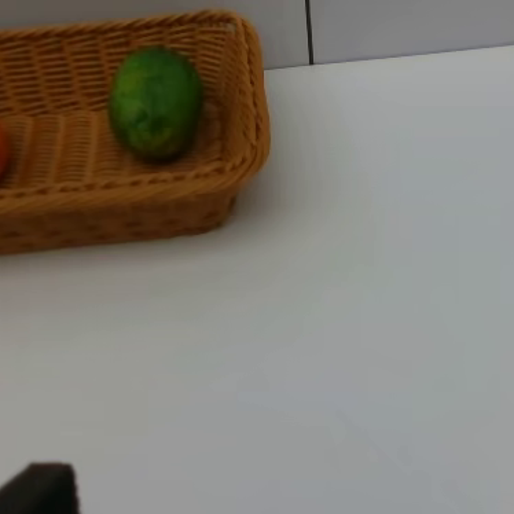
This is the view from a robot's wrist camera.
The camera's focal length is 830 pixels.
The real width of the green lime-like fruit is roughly 5.3 cm.
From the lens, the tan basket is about 44.8 cm away.
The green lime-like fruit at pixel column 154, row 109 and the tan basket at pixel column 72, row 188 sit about 7.6 cm from each other.
